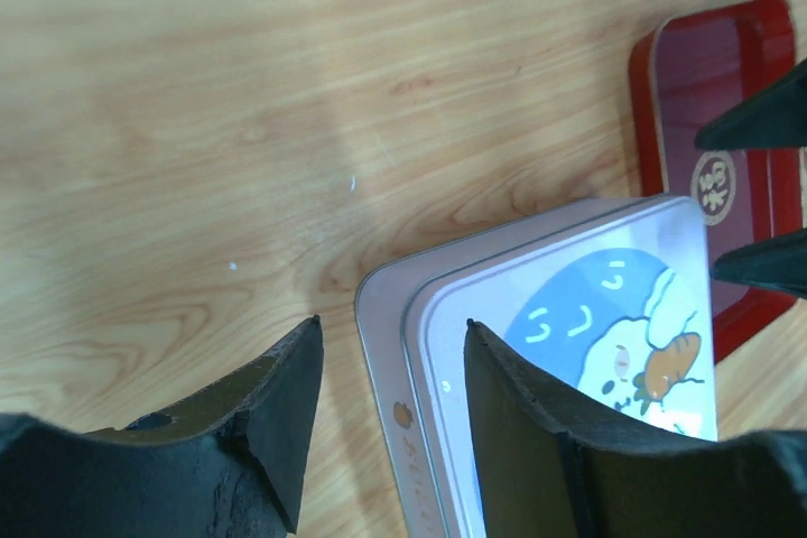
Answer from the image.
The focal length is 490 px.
Query: With the picture turned half a revolution, where would the gripper lie relative to the gold emblem at [714, 176], right or left?
Result: right
Query: Which side of centre, right or left, is the only one the gold emblem at [714, 176] is present in?
Result: right
